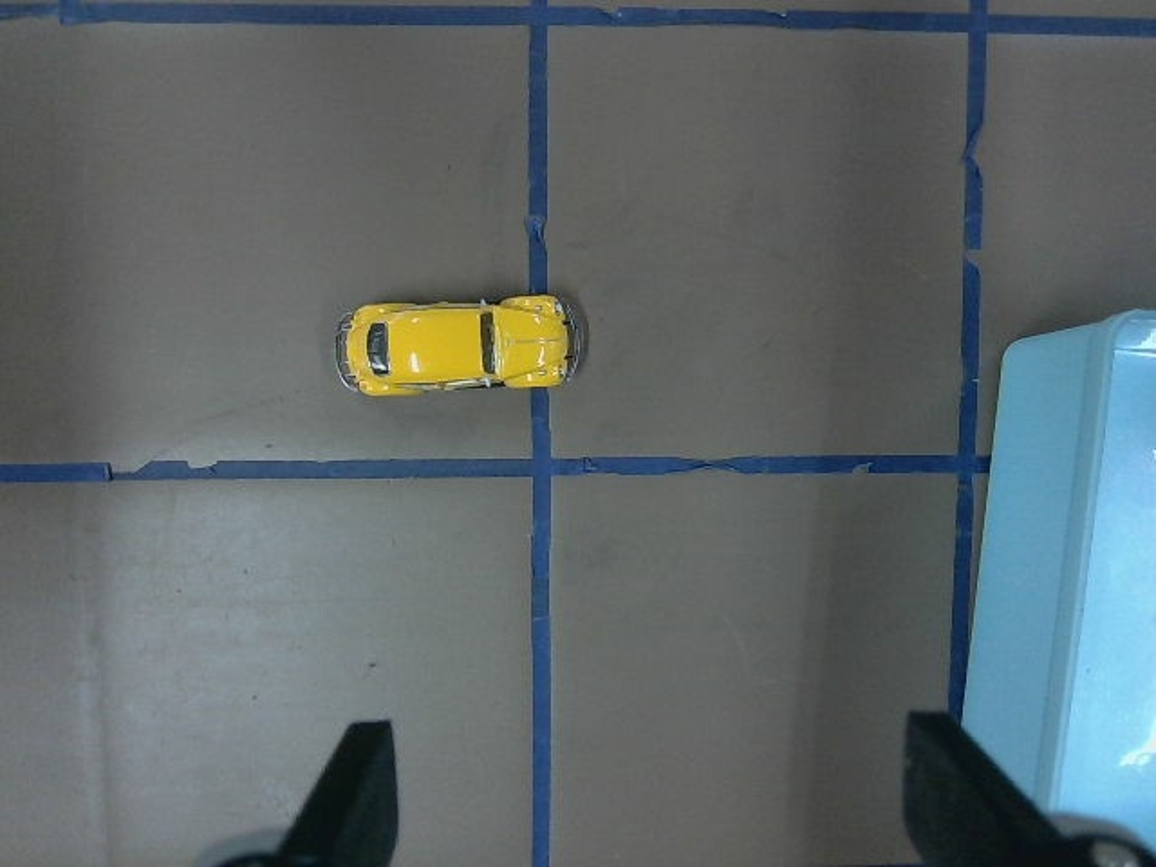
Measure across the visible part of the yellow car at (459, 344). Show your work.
Actual size: about 4.3 cm
Edges: (457, 303), (462, 388)
Size in the image = sqrt((462 - 457)^2 + (388 - 303)^2) = 85 px
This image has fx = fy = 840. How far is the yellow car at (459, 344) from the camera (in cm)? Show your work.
Distance from the camera = focal length * actual size / size in the image = 840 * 4.3 / 85 = 42.5 cm
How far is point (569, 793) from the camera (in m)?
0.48
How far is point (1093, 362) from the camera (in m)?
0.38
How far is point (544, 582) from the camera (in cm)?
46.5
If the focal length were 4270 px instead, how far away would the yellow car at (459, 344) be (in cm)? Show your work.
Distance from the camera = focal length * actual size / size in the image = 4270 * 4.3 / 85 = 216.0 cm
